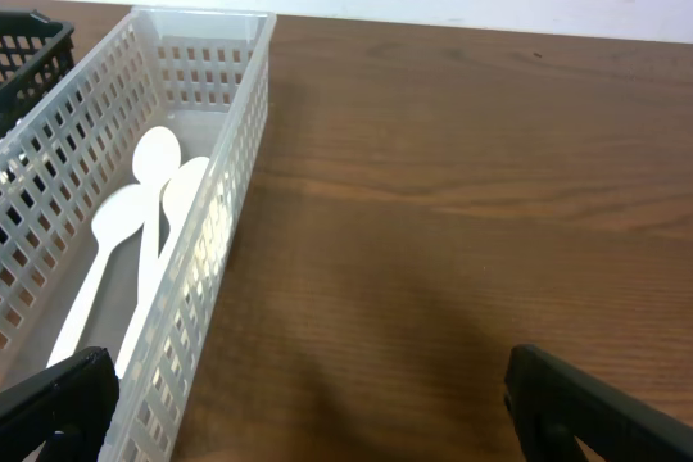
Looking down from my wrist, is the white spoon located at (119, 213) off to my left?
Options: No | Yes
Yes
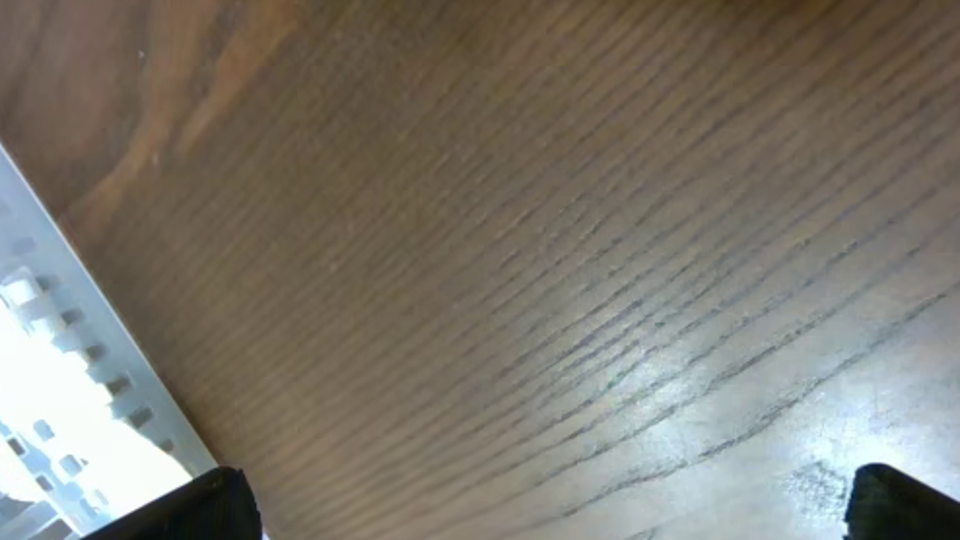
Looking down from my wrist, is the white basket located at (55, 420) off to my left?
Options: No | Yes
Yes
